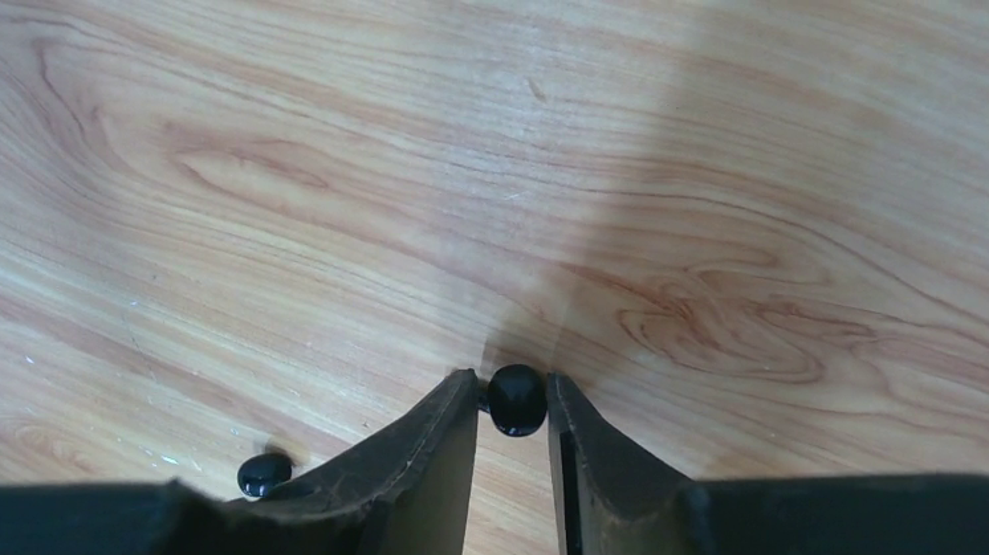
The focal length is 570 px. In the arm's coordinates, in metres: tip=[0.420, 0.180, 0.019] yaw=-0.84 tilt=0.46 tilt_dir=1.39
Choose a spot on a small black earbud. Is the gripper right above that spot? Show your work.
Small black earbud: at (516, 399)
Spot straight below the gripper: (515, 383)
Offset right in the picture ~ 0.001 m
Offset up in the picture ~ -0.001 m
Picture right, in the arm's axes = (cos(yaw), sin(yaw)) = (cos(-0.84), sin(-0.84)) = (0.667, -0.745)
Picture up, in the arm's axes = (-sin(yaw), cos(yaw)) = (0.745, 0.667)
Move = offset right * picture right + offset up * picture up = 0.001 * (0.667, -0.745) + (-0.001) * (0.745, 0.667) = (0.000, -0.001) m
New position = tip + move = (0.420, 0.180) + (0.000, -0.001) = (0.420, 0.179) m
Distance to move = sqrt(0.000**2 + (-0.001)**2) = 0.001 m
Lined up (within 0.02 m)? 0.001 < 0.02, so yes
